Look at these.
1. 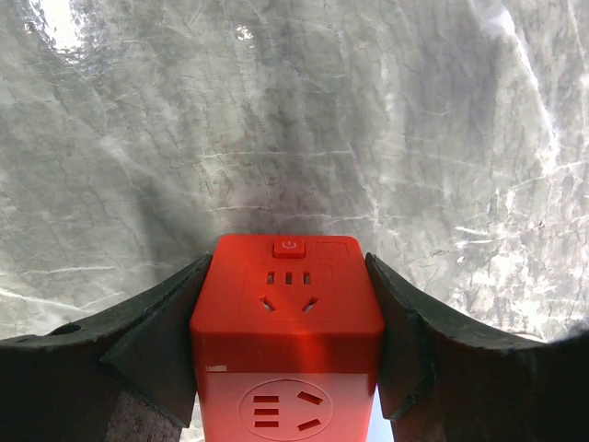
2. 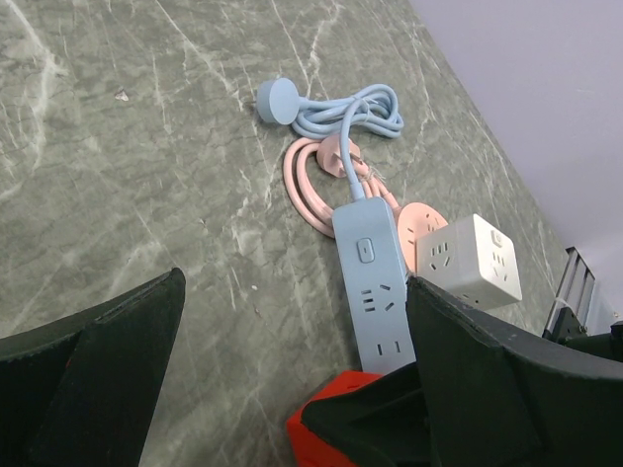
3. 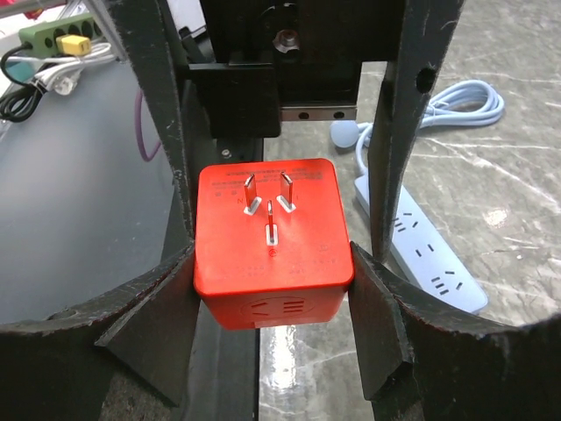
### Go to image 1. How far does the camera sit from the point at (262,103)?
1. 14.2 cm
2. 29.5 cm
1

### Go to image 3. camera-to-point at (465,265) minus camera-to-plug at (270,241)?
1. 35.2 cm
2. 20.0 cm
2

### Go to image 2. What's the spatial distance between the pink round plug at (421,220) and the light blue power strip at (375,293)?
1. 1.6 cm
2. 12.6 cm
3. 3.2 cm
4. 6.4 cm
2

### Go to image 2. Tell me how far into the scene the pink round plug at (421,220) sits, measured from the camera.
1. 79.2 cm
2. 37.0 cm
2

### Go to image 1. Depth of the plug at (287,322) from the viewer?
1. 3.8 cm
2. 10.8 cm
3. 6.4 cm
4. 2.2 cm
2

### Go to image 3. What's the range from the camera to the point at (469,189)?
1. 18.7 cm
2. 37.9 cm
2

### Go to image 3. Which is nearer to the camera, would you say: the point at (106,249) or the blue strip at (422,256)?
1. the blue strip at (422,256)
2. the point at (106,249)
1

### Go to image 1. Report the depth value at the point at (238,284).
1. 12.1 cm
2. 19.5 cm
1

